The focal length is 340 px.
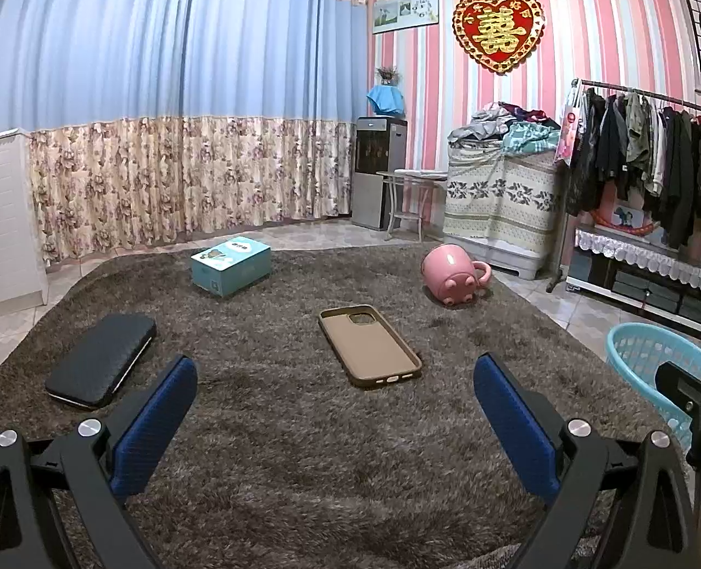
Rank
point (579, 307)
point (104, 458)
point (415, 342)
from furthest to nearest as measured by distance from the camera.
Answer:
1. point (579, 307)
2. point (415, 342)
3. point (104, 458)

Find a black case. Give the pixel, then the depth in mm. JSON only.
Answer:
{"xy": [103, 358], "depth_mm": 276}

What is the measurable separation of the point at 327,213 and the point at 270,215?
594 mm

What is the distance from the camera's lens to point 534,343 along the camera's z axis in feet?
1.23

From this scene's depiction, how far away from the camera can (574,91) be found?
1522mm

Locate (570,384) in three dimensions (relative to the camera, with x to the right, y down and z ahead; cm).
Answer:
(23.6, 11.0, 29.7)

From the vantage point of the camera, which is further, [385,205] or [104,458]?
[385,205]

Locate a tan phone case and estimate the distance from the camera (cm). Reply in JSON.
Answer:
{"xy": [369, 344], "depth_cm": 37.3}

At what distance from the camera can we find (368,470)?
21.3 centimetres

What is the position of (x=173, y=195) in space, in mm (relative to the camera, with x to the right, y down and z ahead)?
(-1273, -633, 2155)

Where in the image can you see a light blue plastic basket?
[663, 358]

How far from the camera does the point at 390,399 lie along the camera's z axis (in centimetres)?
28.8

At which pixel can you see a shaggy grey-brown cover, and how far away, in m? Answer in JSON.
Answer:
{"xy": [289, 440], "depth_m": 0.236}

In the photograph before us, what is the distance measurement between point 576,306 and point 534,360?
1716 millimetres

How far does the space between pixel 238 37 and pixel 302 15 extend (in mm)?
677

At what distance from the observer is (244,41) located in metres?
2.04

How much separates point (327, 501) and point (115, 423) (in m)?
0.17

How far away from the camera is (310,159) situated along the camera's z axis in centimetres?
283.8

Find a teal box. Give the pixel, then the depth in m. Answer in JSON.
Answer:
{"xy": [230, 265], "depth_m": 0.451}

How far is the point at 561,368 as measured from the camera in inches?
12.64

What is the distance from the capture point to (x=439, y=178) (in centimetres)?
246.8

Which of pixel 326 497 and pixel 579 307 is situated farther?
pixel 579 307
